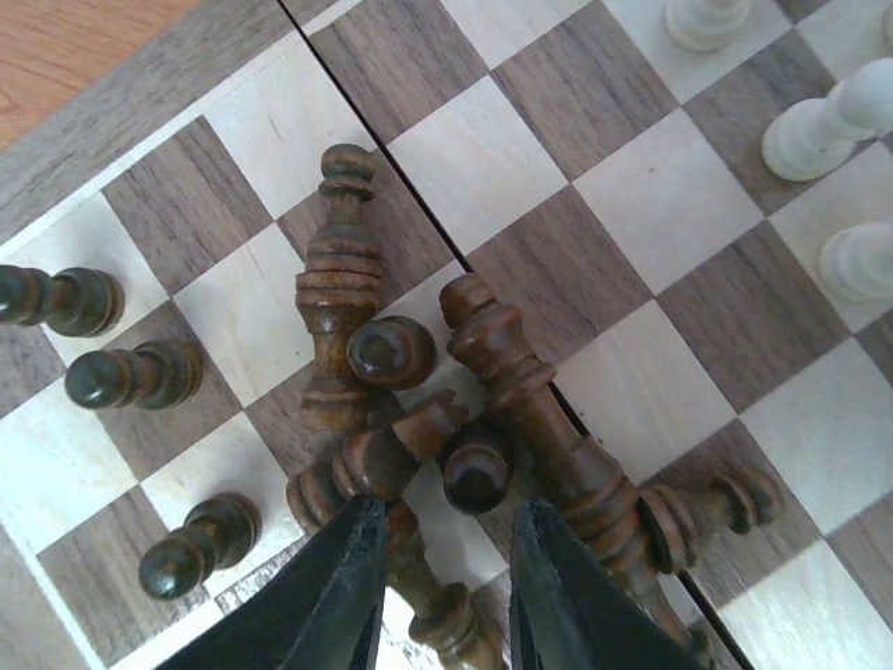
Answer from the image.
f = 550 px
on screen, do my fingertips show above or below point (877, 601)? In the camera image, the fingertips are above point (877, 601).
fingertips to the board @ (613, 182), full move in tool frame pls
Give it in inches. It's 1.3 inches to the right, 1.9 inches up and 2.0 inches forward.
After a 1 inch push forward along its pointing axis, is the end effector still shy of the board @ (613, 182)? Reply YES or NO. YES
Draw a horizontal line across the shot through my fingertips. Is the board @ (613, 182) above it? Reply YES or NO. YES.
